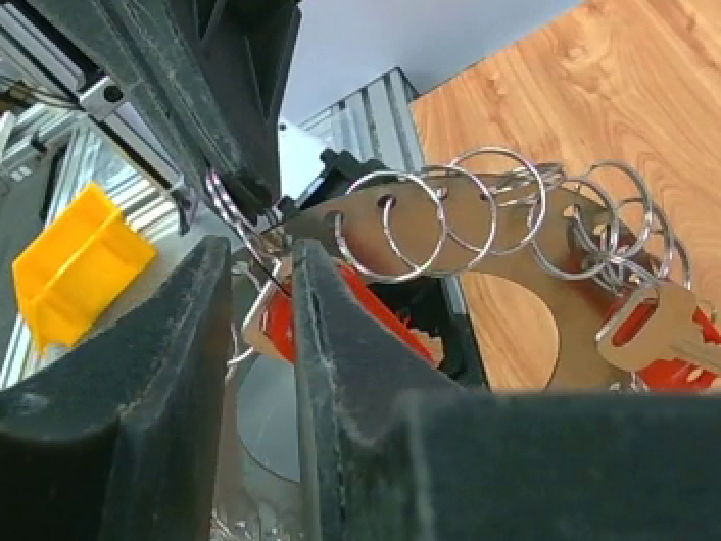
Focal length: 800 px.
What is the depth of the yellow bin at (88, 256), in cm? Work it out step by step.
Real span: about 15.0 cm
Opposite edges: (27, 320), (124, 223)
Span in pixels = sqrt((124 - 27)^2 + (320 - 223)^2) = 137 px
Depth = focal length * real span / span in pixels = 800 * 15.0 / 137 = 87.6 cm
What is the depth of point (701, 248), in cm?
52.7
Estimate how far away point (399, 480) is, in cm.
3.5
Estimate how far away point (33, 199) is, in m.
3.605
